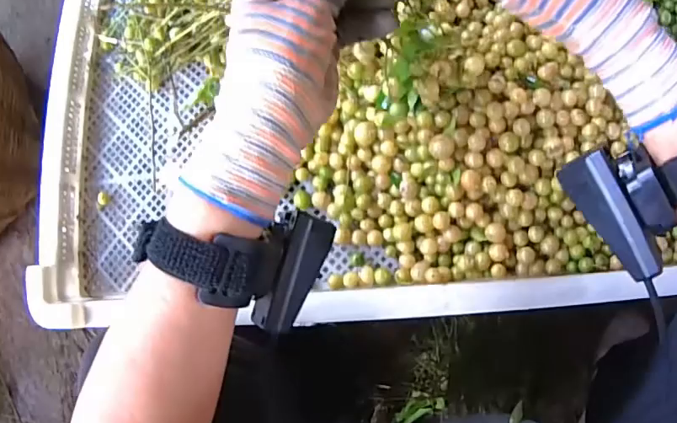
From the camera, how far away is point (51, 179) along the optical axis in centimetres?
49.4

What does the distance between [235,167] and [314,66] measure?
0.060 m

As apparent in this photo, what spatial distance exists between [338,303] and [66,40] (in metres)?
0.435

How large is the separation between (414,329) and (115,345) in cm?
53.9

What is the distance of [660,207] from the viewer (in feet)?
0.685

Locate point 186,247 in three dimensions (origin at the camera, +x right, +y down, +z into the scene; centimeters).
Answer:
(-7.1, 1.6, 23.3)

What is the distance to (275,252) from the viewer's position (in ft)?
0.898

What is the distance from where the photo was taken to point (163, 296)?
234 mm

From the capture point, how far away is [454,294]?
1.360ft

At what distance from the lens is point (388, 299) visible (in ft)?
1.385

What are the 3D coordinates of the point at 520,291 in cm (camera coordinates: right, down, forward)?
(15.0, 6.5, 40.5)

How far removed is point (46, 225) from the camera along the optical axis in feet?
1.595

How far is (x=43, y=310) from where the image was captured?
17.45 inches

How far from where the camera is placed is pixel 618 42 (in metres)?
0.195

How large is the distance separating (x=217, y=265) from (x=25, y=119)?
29.12 inches

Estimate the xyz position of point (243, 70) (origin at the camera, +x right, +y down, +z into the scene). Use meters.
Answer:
(-0.044, -0.065, 0.231)
